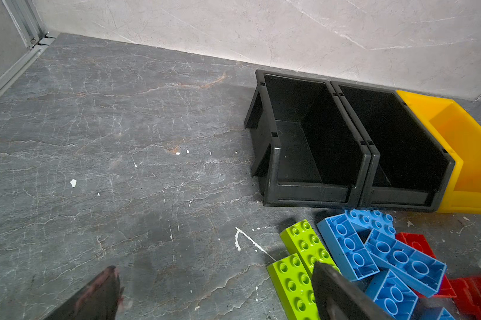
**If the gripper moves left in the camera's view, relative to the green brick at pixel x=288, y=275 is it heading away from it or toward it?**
away from it

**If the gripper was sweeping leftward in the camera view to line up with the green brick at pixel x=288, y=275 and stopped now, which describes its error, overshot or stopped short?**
overshot

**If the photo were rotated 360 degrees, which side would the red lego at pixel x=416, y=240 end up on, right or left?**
right

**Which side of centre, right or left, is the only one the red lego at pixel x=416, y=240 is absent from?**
left

